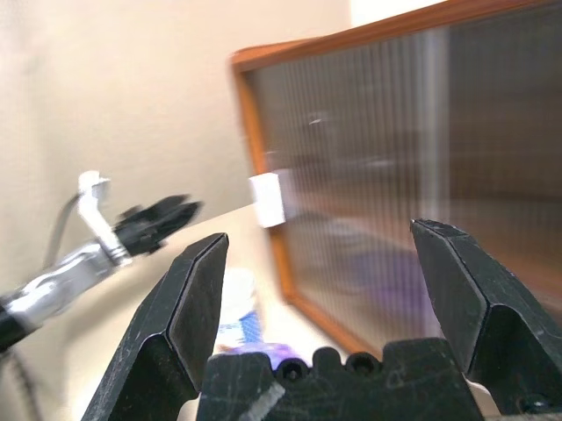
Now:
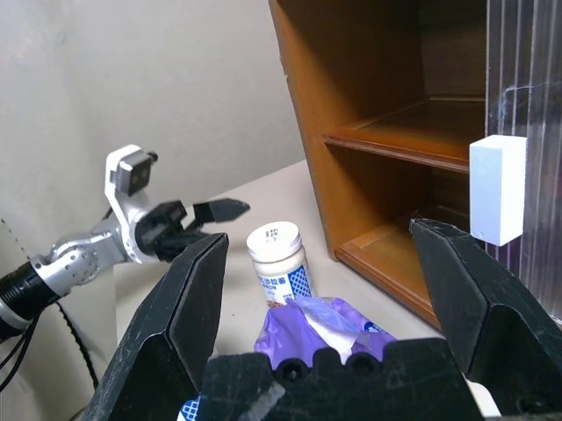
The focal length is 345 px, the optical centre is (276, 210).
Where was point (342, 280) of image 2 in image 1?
[293, 323]
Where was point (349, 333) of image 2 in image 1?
hidden
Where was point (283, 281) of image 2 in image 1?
[236, 325]
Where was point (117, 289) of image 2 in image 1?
[71, 328]
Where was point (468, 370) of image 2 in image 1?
on the gripper
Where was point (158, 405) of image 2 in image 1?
on the gripper
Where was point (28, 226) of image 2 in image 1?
out of view
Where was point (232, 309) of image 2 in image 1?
hidden
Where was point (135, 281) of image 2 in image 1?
[91, 320]
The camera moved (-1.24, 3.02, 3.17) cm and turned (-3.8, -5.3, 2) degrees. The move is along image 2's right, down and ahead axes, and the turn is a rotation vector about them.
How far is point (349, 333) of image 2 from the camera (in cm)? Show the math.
Same point in image 1: hidden, so can't triangulate
Depth by eye ≈ 22.9 cm
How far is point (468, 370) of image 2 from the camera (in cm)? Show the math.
Same point in image 1: it moves with the camera, so can't triangulate
Depth by eye ≈ 7.5 cm
